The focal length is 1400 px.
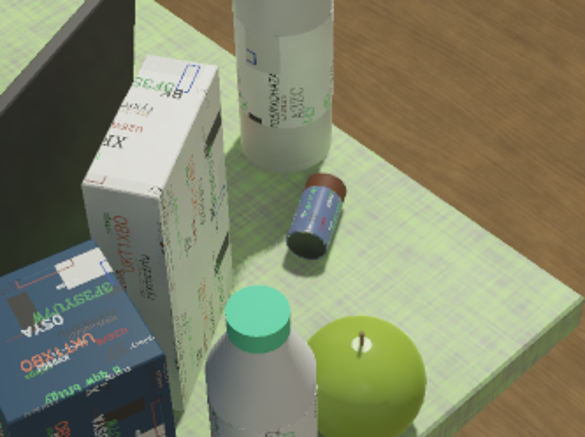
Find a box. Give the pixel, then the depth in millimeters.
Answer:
(167,209), 669 millimeters

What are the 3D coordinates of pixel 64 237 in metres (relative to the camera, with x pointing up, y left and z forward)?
(-0.011, 0.133, 0.808)

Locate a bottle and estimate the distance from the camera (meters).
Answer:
[283,11], 0.804 meters

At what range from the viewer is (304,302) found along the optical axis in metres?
0.832

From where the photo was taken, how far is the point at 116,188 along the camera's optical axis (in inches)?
25.75

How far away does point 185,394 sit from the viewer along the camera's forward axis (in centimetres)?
77.4

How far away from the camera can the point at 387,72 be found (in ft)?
7.522

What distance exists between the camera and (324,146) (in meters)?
0.905

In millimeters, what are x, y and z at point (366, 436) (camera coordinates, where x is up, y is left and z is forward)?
(-113, -38, 732)

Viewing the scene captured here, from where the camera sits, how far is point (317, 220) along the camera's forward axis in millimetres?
842

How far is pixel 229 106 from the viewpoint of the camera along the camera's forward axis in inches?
37.27

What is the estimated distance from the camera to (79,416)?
58.0 centimetres
